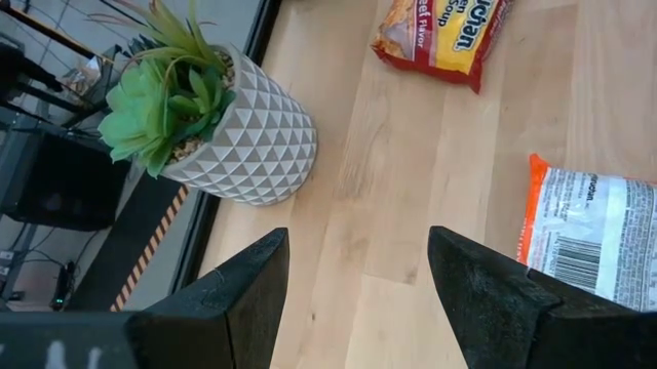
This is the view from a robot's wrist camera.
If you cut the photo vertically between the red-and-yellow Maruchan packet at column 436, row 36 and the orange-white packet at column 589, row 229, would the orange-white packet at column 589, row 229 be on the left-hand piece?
no

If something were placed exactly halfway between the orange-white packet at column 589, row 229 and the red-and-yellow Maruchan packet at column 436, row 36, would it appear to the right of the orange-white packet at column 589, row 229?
no

